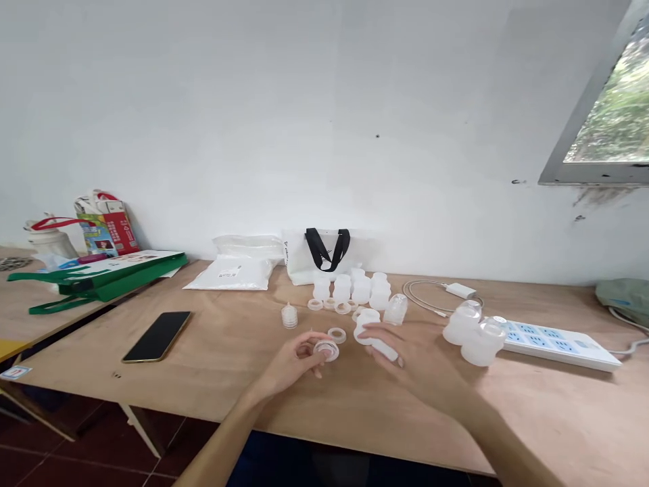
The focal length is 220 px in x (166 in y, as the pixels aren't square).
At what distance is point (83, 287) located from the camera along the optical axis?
0.659m

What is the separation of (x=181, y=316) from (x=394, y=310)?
548 mm

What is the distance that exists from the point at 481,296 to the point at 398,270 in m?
0.258

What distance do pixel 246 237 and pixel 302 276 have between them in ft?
0.999

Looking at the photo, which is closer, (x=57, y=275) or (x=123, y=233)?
(x=57, y=275)

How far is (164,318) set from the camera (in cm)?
53.0

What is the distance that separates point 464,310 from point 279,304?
452mm

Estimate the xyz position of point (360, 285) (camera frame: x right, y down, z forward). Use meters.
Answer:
(0.103, 0.164, 0.645)

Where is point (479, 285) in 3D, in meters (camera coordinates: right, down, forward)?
(0.521, 0.189, 0.785)

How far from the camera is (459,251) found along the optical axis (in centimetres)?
75.0

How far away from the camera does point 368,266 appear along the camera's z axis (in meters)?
0.803

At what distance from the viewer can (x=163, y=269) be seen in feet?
2.459

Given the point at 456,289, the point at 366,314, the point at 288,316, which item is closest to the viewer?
the point at 366,314

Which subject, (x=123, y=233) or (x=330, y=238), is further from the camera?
(x=123, y=233)

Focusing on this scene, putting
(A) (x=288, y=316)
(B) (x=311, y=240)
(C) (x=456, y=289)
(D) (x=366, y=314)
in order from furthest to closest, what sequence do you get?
(C) (x=456, y=289) → (B) (x=311, y=240) → (A) (x=288, y=316) → (D) (x=366, y=314)

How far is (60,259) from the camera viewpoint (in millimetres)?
702

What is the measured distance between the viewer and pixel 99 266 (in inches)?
25.07

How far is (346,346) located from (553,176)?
2.886 feet

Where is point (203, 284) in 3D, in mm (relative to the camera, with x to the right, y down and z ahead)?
(-400, 177, 670)

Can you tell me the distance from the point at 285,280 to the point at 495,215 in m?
0.713

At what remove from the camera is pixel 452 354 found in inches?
19.24

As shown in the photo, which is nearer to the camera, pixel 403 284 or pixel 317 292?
pixel 317 292

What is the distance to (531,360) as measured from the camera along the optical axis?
18.95 inches
